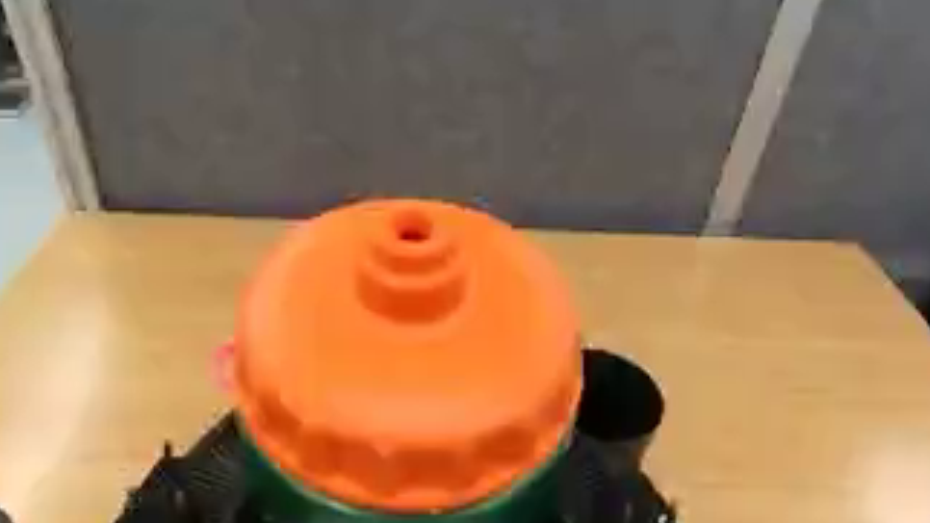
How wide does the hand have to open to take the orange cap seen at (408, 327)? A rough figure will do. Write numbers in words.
Sixty-two millimetres

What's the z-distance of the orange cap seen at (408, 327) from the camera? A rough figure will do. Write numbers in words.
One hundred twenty-two millimetres

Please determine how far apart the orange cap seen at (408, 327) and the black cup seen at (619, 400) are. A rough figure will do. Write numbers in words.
Four hundred twelve millimetres

